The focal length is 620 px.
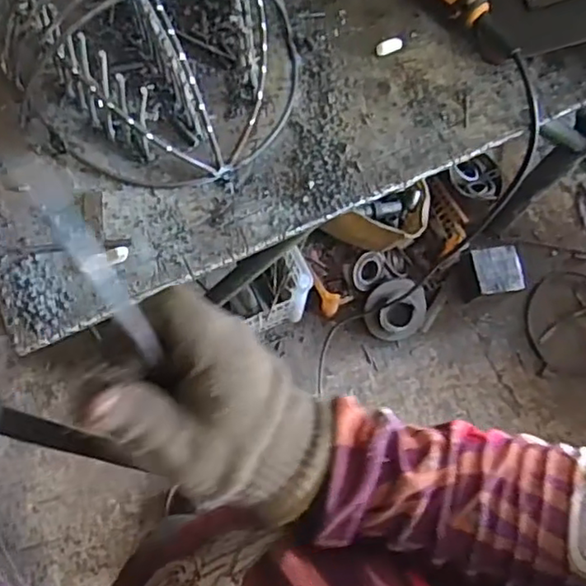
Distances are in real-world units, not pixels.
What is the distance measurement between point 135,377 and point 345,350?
1.099 metres

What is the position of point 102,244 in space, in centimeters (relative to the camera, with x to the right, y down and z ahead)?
(-15.2, -3.9, 48.9)

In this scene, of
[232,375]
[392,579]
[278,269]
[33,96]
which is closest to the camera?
[232,375]

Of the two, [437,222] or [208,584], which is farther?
[437,222]

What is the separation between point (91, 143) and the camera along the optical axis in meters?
0.516

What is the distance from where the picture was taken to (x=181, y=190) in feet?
1.675

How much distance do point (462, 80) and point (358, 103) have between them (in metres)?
0.099

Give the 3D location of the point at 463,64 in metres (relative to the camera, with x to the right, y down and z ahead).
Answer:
(0.157, -0.211, 0.567)

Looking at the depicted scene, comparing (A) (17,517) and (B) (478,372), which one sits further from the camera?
(B) (478,372)

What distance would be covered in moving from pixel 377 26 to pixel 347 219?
2.215ft

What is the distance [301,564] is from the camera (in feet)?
1.063

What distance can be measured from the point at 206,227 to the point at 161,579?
0.256m

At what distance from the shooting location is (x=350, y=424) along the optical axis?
0.339m

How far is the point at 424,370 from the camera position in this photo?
1384 millimetres

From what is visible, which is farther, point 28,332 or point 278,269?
point 278,269

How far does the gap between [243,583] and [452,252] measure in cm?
113.9

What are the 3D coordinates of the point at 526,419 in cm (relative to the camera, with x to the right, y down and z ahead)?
(49.2, 26.5, 137.3)

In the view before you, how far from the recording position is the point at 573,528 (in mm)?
321

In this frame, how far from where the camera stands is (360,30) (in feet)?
1.888

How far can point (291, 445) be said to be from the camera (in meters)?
0.322

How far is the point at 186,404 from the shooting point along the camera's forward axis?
29.7 centimetres

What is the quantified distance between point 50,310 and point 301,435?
0.802ft

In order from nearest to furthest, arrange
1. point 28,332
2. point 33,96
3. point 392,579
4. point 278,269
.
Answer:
point 392,579
point 28,332
point 33,96
point 278,269
